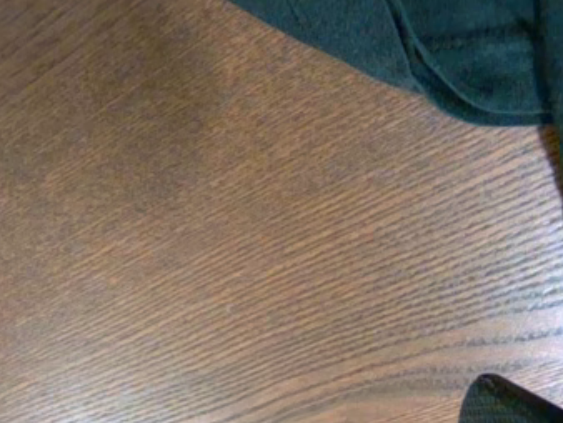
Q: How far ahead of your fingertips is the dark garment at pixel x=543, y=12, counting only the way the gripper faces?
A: ~9 cm
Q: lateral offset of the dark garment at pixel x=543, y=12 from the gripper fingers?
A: 9 cm right
